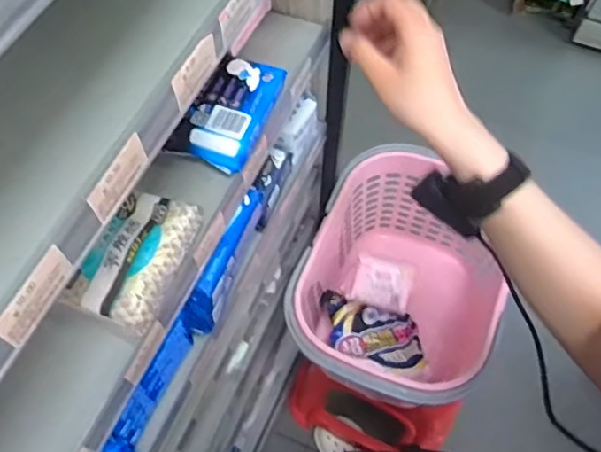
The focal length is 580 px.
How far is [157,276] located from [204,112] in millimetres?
186

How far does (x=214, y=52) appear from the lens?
0.424m

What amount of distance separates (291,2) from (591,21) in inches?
68.37

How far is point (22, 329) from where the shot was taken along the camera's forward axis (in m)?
0.322

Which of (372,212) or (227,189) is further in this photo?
(372,212)

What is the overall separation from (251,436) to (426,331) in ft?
1.562

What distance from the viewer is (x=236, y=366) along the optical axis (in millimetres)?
924

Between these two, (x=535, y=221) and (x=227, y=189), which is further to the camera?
(x=227, y=189)

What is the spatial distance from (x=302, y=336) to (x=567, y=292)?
0.442 meters

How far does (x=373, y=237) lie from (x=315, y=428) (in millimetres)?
529

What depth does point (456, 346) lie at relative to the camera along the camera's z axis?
1.119 m

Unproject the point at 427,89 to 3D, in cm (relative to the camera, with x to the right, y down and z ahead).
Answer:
(10.3, -11.1, 47.0)

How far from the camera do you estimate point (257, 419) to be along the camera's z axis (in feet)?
4.262

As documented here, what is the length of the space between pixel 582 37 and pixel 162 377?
2037mm

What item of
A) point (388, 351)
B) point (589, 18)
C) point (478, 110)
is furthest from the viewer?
point (478, 110)

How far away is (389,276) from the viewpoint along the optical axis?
38.06 inches

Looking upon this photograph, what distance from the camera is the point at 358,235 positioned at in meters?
1.156

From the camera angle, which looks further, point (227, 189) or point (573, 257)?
point (227, 189)

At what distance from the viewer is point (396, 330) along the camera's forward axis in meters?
1.025

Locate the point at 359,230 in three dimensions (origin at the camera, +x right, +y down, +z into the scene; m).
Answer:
(0.117, 0.010, 1.139)

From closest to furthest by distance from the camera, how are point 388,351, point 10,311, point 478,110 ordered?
1. point 10,311
2. point 388,351
3. point 478,110

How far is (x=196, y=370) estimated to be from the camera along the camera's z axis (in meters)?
0.680

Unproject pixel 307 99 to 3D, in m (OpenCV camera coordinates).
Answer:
(0.010, -0.171, 0.783)
